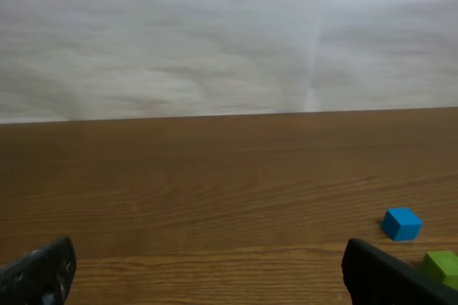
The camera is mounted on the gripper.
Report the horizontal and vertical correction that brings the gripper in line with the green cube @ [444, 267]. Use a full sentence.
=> To face the green cube @ [444, 267] head-on, the hand should translate 21.6 cm right and 13.7 cm down.
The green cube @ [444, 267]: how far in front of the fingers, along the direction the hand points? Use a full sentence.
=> For the fingertips to be even with the green cube @ [444, 267], the arm must advance 12.5 cm.
